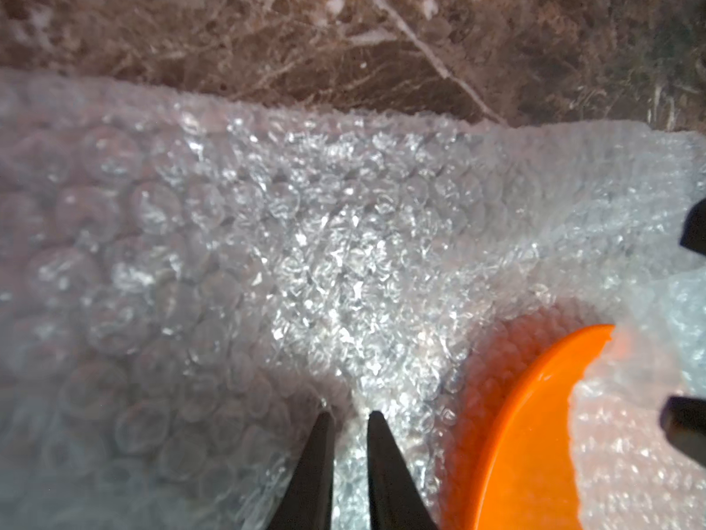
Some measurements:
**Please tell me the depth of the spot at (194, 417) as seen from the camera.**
8.7 centimetres.

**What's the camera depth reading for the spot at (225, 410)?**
9.0 centimetres.

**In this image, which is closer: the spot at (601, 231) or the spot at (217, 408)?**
The spot at (217, 408).

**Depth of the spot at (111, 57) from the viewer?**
8.1 centimetres.

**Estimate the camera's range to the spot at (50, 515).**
7.4 centimetres.

